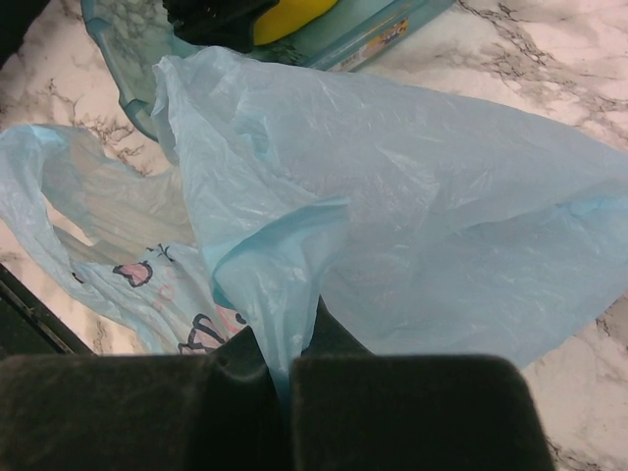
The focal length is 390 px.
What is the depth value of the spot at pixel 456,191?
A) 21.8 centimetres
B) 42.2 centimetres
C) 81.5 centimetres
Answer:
A)
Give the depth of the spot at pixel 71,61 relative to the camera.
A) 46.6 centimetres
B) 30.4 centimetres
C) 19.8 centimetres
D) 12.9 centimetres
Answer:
A)
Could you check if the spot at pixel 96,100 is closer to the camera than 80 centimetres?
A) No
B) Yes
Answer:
B)
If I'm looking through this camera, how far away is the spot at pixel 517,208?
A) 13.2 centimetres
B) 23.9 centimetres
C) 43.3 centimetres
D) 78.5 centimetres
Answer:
B)
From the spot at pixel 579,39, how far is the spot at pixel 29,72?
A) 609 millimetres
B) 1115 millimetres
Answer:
A)
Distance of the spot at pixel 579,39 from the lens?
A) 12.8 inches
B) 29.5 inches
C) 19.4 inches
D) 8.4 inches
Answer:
A)
